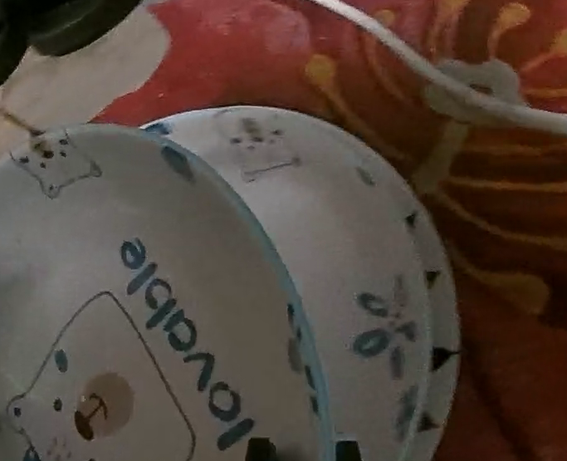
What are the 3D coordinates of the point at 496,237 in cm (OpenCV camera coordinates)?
(8.4, 0.0, 19.1)

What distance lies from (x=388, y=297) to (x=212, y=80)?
16.0cm

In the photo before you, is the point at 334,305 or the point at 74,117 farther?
the point at 74,117

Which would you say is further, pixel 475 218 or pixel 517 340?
pixel 475 218

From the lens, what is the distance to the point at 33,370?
0.536 ft

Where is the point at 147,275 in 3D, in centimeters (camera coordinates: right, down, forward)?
(-4.1, 1.2, 14.8)

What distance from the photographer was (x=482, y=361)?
0.582ft

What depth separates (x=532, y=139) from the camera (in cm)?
20.1

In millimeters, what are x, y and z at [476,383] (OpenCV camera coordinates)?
(73, 55, 176)

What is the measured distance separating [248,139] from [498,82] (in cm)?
11.8

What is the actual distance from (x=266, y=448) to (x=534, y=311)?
0.405 ft

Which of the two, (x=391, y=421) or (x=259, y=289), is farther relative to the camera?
(x=391, y=421)

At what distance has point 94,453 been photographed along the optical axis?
0.473 feet

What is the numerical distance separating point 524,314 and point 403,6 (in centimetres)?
16.7

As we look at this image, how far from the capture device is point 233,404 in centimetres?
12.7

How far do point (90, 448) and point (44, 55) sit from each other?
0.290 meters

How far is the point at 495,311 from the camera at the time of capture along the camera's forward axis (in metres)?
0.182

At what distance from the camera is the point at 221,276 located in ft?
0.441

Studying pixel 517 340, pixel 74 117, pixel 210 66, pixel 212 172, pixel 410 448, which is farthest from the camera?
pixel 74 117

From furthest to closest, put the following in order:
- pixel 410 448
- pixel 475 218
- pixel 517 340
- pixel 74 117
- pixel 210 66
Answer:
pixel 74 117, pixel 210 66, pixel 475 218, pixel 517 340, pixel 410 448

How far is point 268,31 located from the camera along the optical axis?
26.6 centimetres

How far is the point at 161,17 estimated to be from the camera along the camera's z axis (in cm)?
30.0

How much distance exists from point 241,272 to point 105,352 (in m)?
0.057
